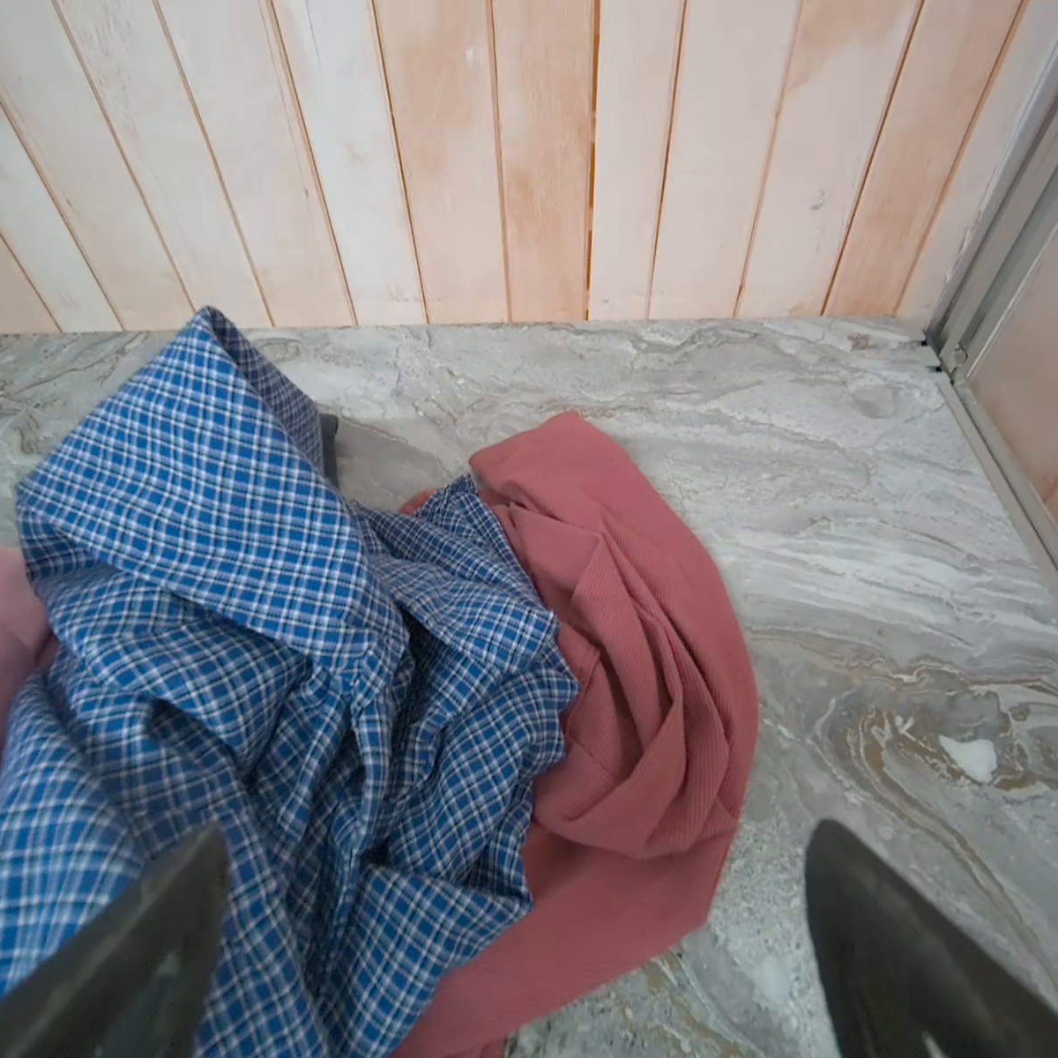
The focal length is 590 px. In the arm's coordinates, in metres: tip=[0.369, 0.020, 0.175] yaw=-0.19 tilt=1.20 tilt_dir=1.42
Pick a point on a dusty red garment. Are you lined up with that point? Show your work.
Dusty red garment: at (639, 802)
Spot straight below the gripper: (545, 976)
Error right in the picture ≈ 0.037 m
Error up in the picture ≈ 0.045 m
Picture right, in the arm's axes = (cos(yaw), sin(yaw)) = (cos(-0.19), sin(-0.19)) = (0.982, -0.189)
Picture up, in the arm's axes = (-sin(yaw), cos(yaw)) = (0.189, 0.982)
Move = error right × picture right + error up × picture up = 0.037 × (0.982, -0.189) + 0.045 × (0.189, 0.982) = (0.045, 0.037) m
Goal = tip + move = (0.369, 0.020) + (0.045, 0.037) = (0.414, 0.057) m
Distance to move = √(0.045² + 0.037²) = 0.058 m
Lined up (within 0.02 m)? 0.058 ≥ 0.02, so no
